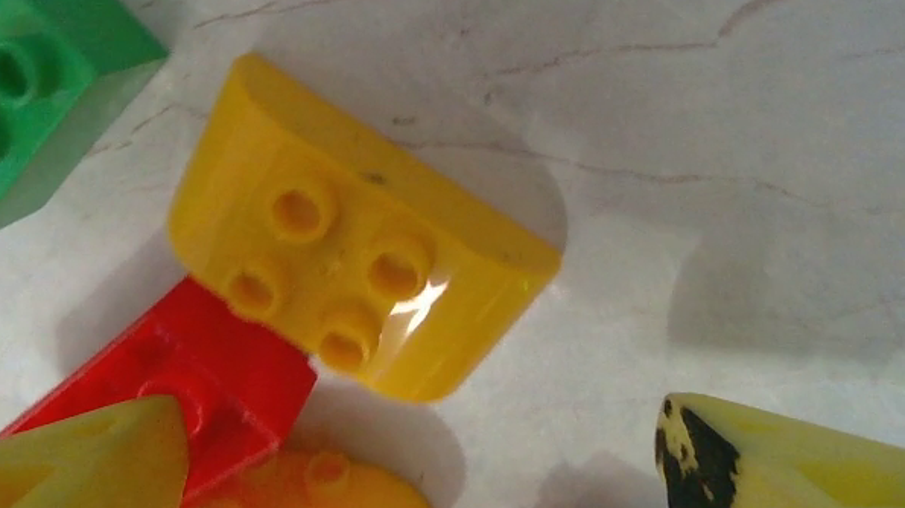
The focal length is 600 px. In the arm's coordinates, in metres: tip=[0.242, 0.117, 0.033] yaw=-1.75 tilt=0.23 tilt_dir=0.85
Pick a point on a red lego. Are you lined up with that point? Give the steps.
Red lego: at (241, 382)
Going straight down, the gripper lands at: (428, 399)
Gap right in the image ~ -0.032 m
Gap up in the image ~ 0.002 m
Image right, in the arm's axes = (cos(yaw), sin(yaw)) = (cos(-1.75), sin(-1.75)) = (-0.178, -0.984)
Image up, in the arm's axes = (-sin(yaw), cos(yaw)) = (0.984, -0.178)
Move = gap right * image right + gap up * image up = -0.032 * (-0.178, -0.984) + 0.002 * (0.984, -0.178) = (0.008, 0.031) m
Target = tip + move = (0.242, 0.117) + (0.008, 0.031) = (0.250, 0.148) m
Length of the move = sqrt(0.008**2 + 0.031**2) = 0.032 m
Lined up (within 0.02 m)? 0.032 >= 0.02, so no
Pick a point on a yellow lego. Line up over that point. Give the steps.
Yellow lego: at (329, 236)
Going straight down, the gripper lands at: (428, 399)
Gap right in the image ~ -0.016 m
Gap up in the image ~ 0.030 m
Image right, in the arm's axes = (cos(yaw), sin(yaw)) = (cos(-1.75), sin(-1.75)) = (-0.178, -0.984)
Image up, in the arm's axes = (-sin(yaw), cos(yaw)) = (0.984, -0.178)
Move = gap right * image right + gap up * image up = -0.016 * (-0.178, -0.984) + 0.030 * (0.984, -0.178) = (0.032, 0.010) m
Target = tip + move = (0.242, 0.117) + (0.032, 0.010) = (0.274, 0.127) m
Length of the move = sqrt(0.032**2 + 0.010**2) = 0.034 m
Lined up before moving (within 0.02 m)? 0.034 >= 0.02, so no
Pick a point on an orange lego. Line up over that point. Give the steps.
Orange lego: at (301, 507)
Going straight down, the gripper lands at: (428, 399)
Gap right in the image ~ -0.026 m
Gap up in the image ~ -0.031 m
Image right, in the arm's axes = (cos(yaw), sin(yaw)) = (cos(-1.75), sin(-1.75)) = (-0.178, -0.984)
Image up, in the arm's axes = (-sin(yaw), cos(yaw)) = (0.984, -0.178)
Move = gap right * image right + gap up * image up = -0.026 * (-0.178, -0.984) + (-0.031) * (0.984, -0.178) = (-0.026, 0.031) m
Target = tip + move = (0.242, 0.117) + (-0.026, 0.031) = (0.216, 0.148) m
Length of the move = sqrt((-0.026)**2 + 0.031**2) = 0.040 m
Lined up before moving (within 0.02 m)? 0.040 >= 0.02, so no
